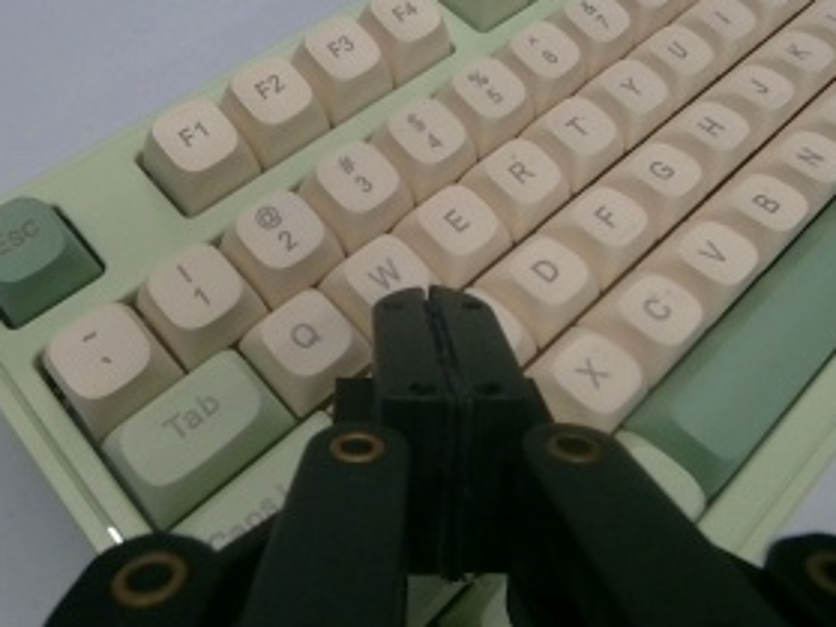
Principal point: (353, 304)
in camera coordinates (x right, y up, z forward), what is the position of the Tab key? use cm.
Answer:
(-2.6, -1.8, 10.0)
